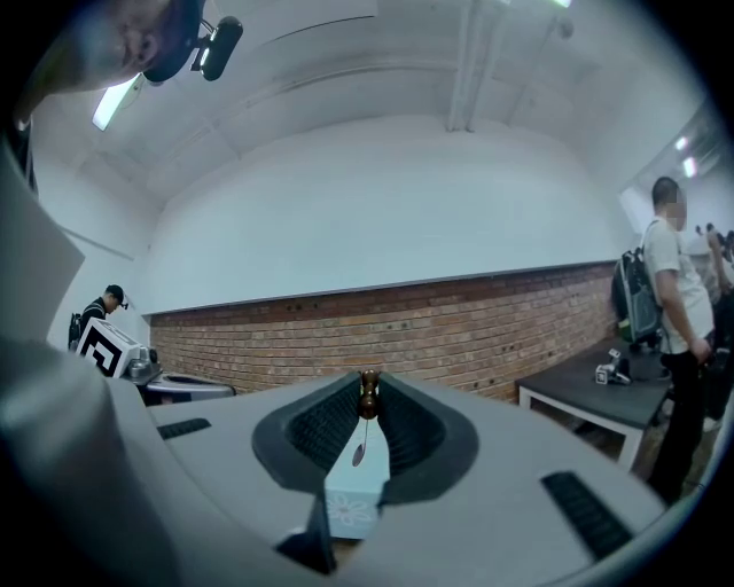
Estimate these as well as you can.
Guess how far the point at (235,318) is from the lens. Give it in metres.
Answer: 1.112 m.
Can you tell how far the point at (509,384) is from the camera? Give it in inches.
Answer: 31.3 in.
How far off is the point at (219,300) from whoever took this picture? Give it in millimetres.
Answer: 997 mm.
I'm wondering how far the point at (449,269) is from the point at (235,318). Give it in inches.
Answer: 58.4 in.
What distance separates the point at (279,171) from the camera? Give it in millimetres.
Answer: 1175 mm.
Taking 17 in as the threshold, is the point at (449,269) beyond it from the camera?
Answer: Yes.
